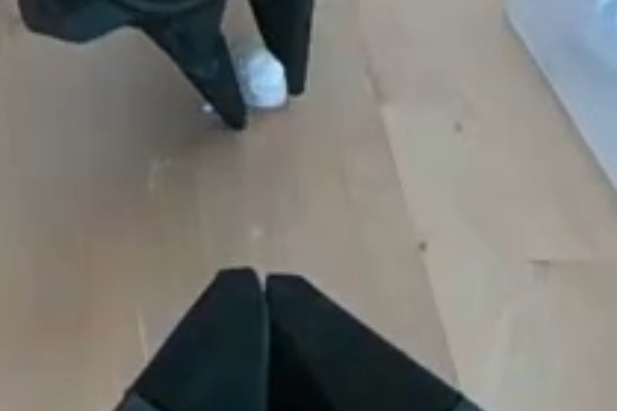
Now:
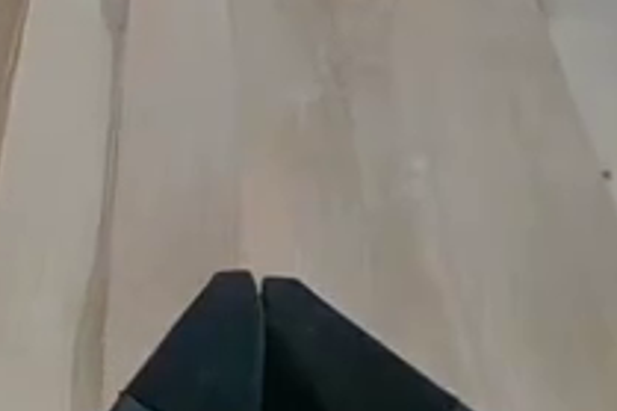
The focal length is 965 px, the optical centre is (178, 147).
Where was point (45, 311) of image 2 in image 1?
out of view
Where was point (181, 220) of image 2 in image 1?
[32, 277]
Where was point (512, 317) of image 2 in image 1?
hidden
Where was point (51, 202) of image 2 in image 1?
out of view
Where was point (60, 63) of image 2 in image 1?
out of view
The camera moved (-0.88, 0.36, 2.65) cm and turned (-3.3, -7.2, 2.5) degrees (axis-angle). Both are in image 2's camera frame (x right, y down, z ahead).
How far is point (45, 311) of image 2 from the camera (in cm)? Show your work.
Same point in image 1: out of view, so can't triangulate
Estimated depth ~ 33.2 cm
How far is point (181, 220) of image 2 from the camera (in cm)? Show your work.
Same point in image 1: (32, 277)
Lens distortion: small
Without the rotation = (32, 277) rotated by (3.3, 7.2, -2.5) degrees = (159, 223)
Shift in x = 159 - 181 = -22 px
Pixels from centre = 159 - 178 = -19 px
Depth = (focal length * move right - pixels from centre * move ahead) / shift = (965 * (-0.88) - (-19) * 2.65) / (-22) = (-849.2 - (-50.35)) / (-22) = -798.85 / (-22) = 36.3 cm
